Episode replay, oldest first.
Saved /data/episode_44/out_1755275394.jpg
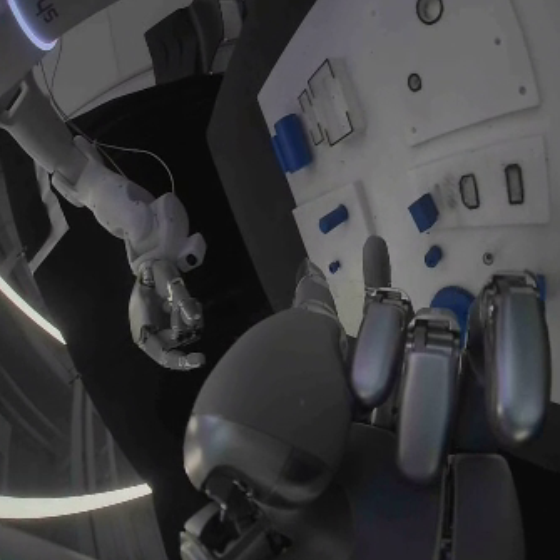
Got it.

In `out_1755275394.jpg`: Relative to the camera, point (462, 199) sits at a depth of 14.1 cm.
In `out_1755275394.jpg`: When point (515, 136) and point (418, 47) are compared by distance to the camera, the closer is point (515, 136).
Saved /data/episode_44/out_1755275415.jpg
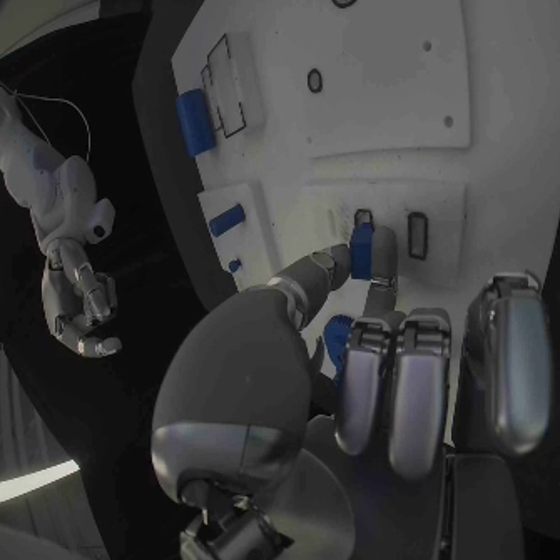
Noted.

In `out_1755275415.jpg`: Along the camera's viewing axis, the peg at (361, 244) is 12.2 cm out.
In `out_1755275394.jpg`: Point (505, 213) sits 11.1 cm from the camera.
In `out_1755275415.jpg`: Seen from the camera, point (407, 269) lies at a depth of 13.0 cm.
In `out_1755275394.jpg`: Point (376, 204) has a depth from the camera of 23.4 cm.
